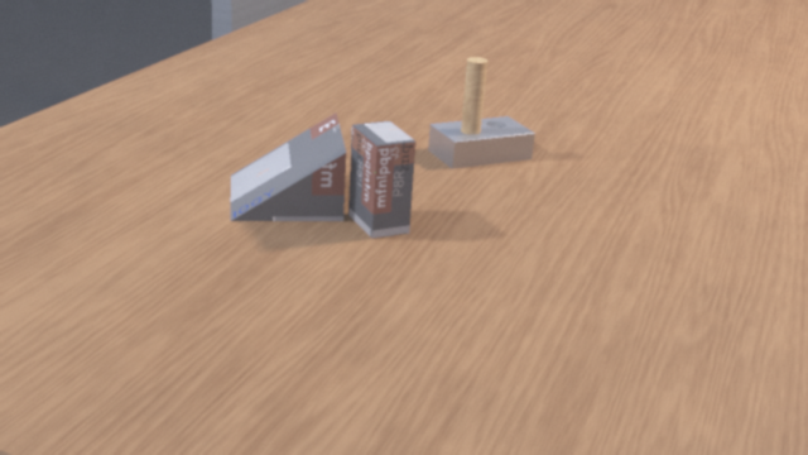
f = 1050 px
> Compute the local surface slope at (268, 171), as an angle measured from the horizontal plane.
33°
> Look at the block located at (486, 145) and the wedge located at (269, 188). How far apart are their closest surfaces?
10.3 cm
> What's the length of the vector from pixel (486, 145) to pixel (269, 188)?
21.3 cm
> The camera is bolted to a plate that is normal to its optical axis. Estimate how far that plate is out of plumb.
25°
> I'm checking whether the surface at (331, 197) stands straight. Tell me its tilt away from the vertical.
0°
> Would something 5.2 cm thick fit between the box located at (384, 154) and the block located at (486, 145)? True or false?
true
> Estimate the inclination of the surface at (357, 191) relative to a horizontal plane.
90°
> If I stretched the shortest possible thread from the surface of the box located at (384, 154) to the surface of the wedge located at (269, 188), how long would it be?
0.4 cm
